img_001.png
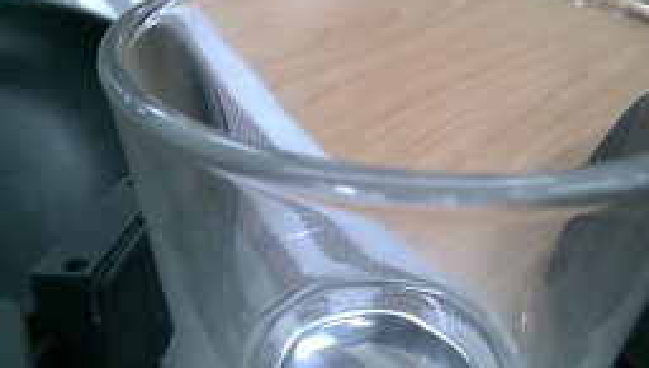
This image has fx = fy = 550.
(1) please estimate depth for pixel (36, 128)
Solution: It's roughly 18.4cm from the lens.
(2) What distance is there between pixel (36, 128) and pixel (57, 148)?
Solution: That's roughly 1.3cm.
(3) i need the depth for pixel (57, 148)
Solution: It's roughly 17.8cm from the lens.
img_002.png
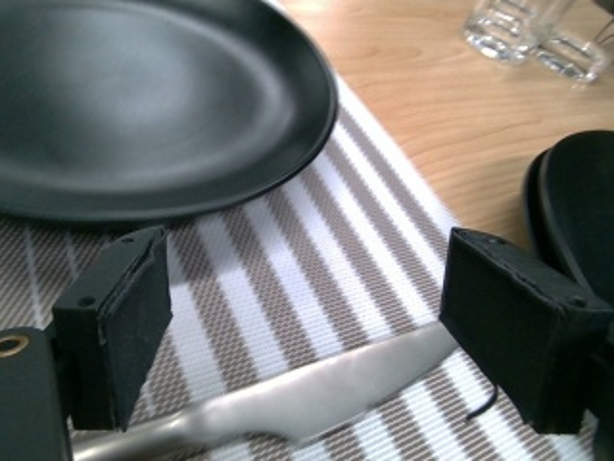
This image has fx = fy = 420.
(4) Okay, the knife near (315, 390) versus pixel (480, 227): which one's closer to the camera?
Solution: The knife near (315, 390) is closer to the camera.
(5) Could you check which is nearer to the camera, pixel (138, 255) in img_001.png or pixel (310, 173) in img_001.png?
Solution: Pixel (310, 173) in img_001.png, it seems.
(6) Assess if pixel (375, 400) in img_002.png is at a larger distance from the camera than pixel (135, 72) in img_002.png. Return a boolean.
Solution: False
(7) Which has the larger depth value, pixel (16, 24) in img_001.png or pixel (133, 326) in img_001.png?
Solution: Pixel (16, 24) in img_001.png is more distant.
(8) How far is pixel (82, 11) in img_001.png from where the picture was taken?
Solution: I'd estimate 20.6cm.
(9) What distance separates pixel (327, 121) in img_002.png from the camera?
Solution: Depth: 18.9cm.
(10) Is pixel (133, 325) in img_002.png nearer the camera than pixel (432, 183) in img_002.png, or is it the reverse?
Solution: Closer: pixel (133, 325) in img_002.png
